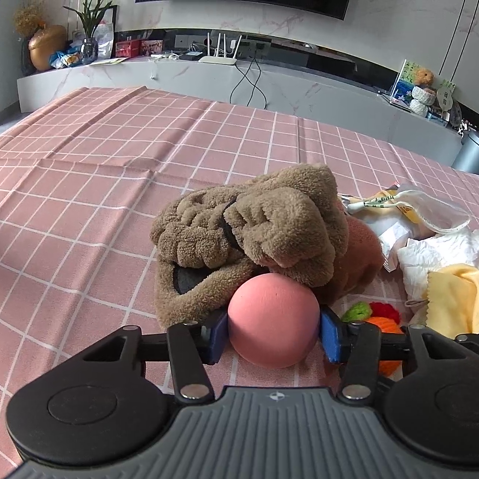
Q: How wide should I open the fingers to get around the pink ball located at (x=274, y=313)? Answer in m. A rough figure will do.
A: 0.04 m wide.
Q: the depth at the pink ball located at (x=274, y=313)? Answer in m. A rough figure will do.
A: The depth is 0.12 m.
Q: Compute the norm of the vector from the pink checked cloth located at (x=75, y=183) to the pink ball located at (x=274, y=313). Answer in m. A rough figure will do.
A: Roughly 0.27 m in a straight line.
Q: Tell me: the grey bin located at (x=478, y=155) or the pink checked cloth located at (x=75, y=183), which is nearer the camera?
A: The pink checked cloth, by the look of it.
